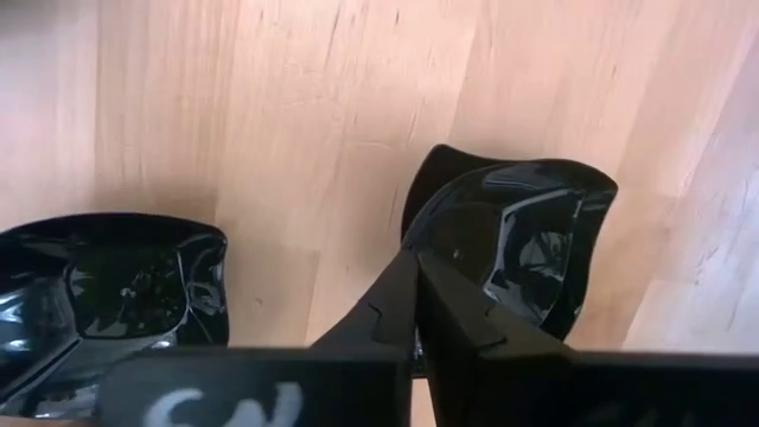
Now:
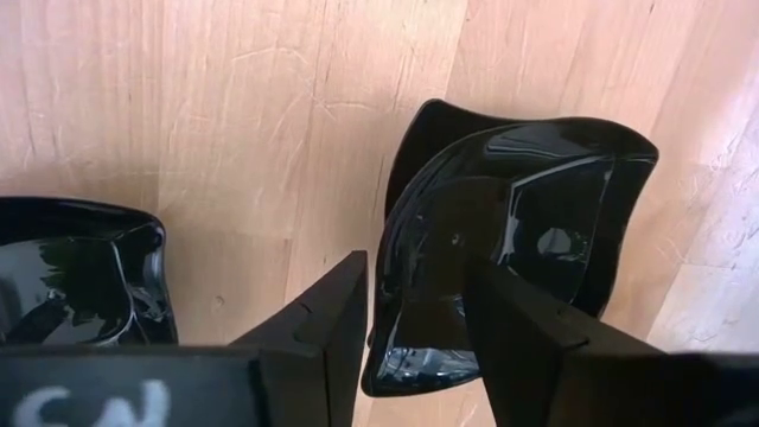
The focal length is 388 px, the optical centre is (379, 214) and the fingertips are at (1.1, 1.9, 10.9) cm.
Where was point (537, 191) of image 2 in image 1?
[523, 216]
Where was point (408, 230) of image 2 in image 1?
[417, 245]
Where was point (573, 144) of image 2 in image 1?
[550, 179]
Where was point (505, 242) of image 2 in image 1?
[497, 259]
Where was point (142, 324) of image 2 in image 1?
[203, 316]
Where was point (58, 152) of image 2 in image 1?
[142, 177]
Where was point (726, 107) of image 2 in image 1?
[680, 149]
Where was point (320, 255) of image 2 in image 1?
[344, 264]
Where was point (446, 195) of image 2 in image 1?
[449, 217]
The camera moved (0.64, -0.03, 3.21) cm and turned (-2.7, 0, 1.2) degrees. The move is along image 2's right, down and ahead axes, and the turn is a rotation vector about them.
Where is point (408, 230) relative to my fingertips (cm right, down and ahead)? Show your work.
Same point in image 1: (417, 245)
Lens distortion: small
Corrected for the turn = (417, 245) rotated by (2.7, 0, -1.2) degrees = (417, 226)
Parallax in x = 417 - 408 = 9 px, too small to triangulate
Estimated depth ≈ 11.6 cm
Right of the camera = (x - centre x) * depth / focal length = (408 - 379) * 11.6 / 388 = 0.9 cm
Down from the camera = (y - centre y) * depth / focal length = (230 - 214) * 11.6 / 388 = 0.5 cm
From the fingertips = (right, down, depth) - fingertips = (0.9, 0.5, 11.6) - (1.1, 1.9, 10.9) = (-0.2, -1.4, 0.7) cm
Between the fingers? maybe
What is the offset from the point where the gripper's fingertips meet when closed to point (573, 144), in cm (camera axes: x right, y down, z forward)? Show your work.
Same point in image 1: (550, 179)
Lens distortion: small
Corrected for the turn = (550, 179) rotated by (2.7, 0, -1.2) degrees = (550, 157)
Parallax in x = 550 - 573 = -23 px
Pixels from centre = 550 - 379 = 171 px
Depth = (focal length * move right - pixels from centre * move ahead) / parallax = (388 * 0.64 - 171 * 3.21) / (-23) = (248.32 - 548.91) / (-23) = -300.59 / (-23) = 13.1 cm
Right of the camera = (x - centre x) * depth / focal length = (573 - 379) * 13.1 / 388 = 6.5 cm
Down from the camera = (y - centre y) * depth / focal length = (144 - 214) * 13.1 / 388 = -2.4 cm
From the fingertips = (right, down, depth) - fingertips = (6.5, -2.4, 13.1) - (1.1, 1.9, 10.9) = (5.4, -4.3, 2.2) cm
Between the fingers? no
